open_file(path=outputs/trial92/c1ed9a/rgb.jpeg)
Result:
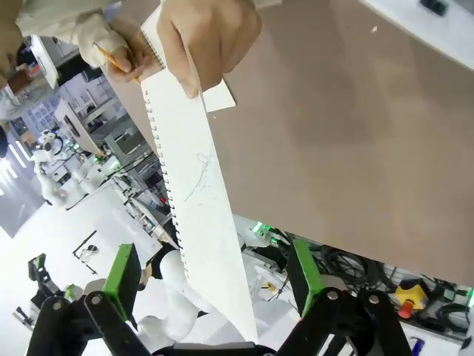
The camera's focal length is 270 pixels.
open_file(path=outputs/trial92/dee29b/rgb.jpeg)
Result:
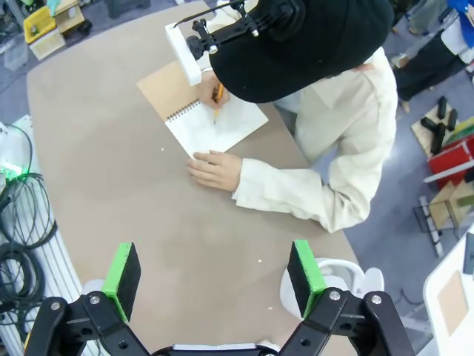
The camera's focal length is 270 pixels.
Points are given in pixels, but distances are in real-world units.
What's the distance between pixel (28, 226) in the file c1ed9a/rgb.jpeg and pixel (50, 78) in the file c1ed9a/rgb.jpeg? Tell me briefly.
I'd say 1.77 meters.

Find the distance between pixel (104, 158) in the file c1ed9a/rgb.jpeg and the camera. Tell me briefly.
Pixel (104, 158) in the file c1ed9a/rgb.jpeg sits about 2.23 meters away.

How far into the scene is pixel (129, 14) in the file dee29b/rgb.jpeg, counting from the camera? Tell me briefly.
Estimated at 1.73 meters.

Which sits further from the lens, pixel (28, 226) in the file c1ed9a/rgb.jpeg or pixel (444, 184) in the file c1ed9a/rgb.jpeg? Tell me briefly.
That would be pixel (28, 226) in the file c1ed9a/rgb.jpeg.

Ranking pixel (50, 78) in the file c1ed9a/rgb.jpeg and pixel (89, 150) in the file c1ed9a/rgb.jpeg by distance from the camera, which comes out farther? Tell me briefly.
The more distant is pixel (89, 150) in the file c1ed9a/rgb.jpeg.

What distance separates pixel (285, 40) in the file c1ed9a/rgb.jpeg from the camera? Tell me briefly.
About 0.27 meters.

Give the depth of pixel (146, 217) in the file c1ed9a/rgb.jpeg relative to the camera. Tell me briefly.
Pixel (146, 217) in the file c1ed9a/rgb.jpeg sits about 2.53 meters away.

